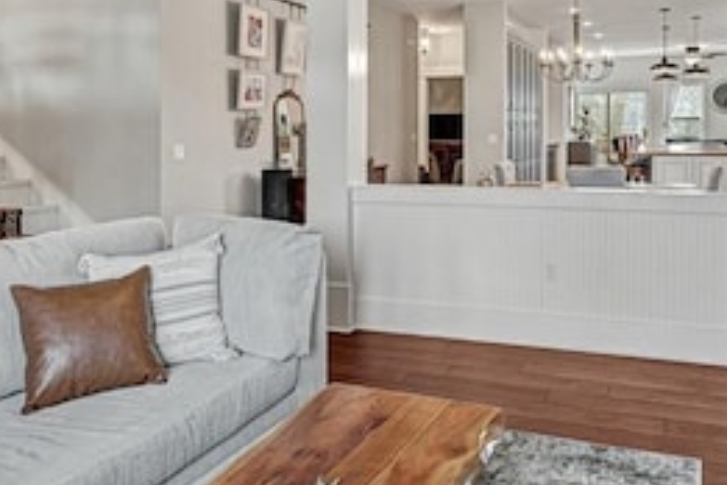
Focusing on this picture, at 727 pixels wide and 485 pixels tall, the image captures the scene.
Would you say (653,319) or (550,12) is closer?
(653,319)

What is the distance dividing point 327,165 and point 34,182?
2315mm

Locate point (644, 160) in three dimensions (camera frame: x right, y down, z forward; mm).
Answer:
(3621, -1070, 9786)

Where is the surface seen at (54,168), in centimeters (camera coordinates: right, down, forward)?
(-214, -56, 573)

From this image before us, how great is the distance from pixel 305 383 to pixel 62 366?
89 cm

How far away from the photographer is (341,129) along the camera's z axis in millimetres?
4723

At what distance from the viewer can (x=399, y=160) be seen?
925 cm

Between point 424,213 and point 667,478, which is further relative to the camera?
point 424,213

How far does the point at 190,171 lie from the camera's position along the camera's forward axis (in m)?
5.65

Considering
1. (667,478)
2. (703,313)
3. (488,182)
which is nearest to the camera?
(667,478)

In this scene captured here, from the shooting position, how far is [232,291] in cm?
303

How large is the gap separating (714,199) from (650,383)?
0.99m

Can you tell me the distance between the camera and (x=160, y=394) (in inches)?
101

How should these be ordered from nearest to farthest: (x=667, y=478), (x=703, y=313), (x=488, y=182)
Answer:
(x=667, y=478)
(x=703, y=313)
(x=488, y=182)

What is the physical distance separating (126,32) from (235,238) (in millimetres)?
2803

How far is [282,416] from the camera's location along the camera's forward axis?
9.70 ft

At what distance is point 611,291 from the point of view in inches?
167

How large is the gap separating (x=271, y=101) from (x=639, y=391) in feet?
12.8

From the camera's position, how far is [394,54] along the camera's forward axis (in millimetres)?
8631

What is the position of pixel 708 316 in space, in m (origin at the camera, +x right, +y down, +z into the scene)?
(1.79, 0.37, 4.02)

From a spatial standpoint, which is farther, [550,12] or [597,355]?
[550,12]

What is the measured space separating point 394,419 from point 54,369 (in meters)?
1.03

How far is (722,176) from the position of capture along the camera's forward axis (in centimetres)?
562
